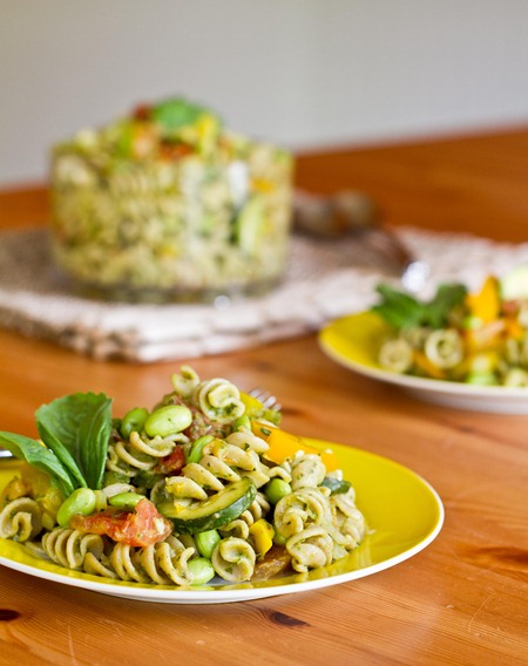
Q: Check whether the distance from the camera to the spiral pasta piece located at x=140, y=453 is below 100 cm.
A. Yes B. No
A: A
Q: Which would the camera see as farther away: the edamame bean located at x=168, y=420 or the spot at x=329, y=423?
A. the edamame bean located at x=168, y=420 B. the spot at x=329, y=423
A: B
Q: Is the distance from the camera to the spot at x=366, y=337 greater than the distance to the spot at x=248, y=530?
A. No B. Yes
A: B
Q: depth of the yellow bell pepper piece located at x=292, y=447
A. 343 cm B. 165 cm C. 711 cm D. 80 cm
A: D
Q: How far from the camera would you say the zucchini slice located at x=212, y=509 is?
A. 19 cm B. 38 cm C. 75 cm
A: C
